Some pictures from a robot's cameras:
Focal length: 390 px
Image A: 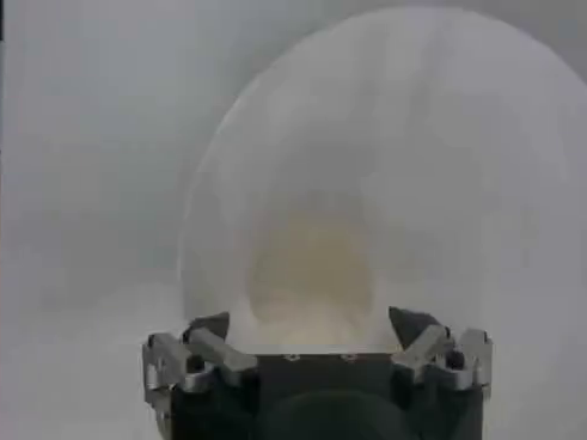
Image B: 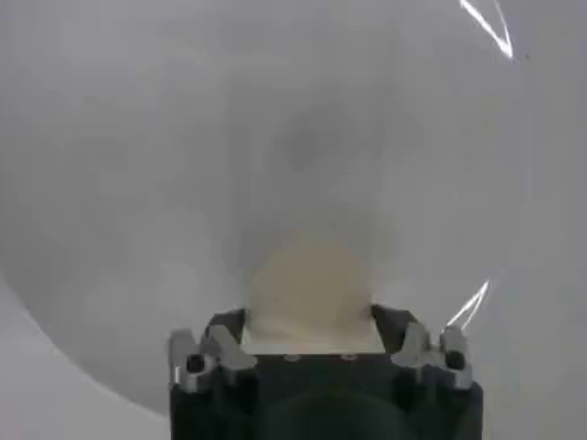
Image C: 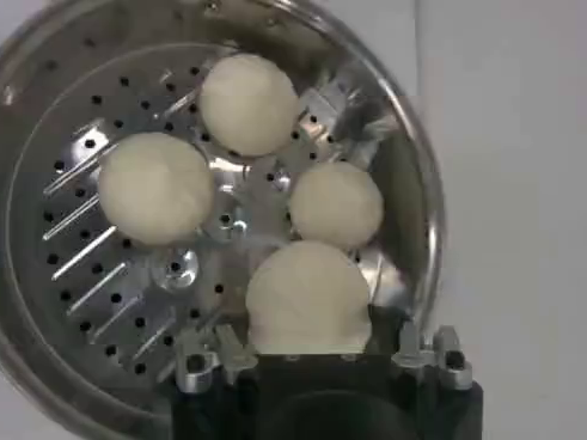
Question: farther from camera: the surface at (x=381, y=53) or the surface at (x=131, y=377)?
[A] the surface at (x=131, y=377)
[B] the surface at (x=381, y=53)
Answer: [B]

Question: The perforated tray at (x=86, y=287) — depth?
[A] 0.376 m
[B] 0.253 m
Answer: [B]

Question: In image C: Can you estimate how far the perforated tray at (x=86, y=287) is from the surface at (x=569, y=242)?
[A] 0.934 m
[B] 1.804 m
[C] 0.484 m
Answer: [C]

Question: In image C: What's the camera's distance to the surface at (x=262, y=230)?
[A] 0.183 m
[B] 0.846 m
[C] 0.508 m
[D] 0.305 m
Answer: [D]

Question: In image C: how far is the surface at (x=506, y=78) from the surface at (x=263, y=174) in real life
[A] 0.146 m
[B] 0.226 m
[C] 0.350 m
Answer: [C]

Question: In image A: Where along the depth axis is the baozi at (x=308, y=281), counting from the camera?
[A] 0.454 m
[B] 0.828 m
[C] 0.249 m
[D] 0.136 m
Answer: [C]

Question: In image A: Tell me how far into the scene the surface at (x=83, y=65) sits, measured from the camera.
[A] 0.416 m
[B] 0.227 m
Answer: [B]

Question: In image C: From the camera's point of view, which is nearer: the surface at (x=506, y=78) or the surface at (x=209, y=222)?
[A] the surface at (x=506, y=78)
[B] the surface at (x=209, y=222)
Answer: [B]

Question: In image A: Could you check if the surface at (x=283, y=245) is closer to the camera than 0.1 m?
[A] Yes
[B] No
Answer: [B]

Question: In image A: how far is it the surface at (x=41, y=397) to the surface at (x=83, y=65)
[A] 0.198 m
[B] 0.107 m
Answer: [A]

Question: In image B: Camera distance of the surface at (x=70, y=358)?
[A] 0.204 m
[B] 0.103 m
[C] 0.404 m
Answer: [A]

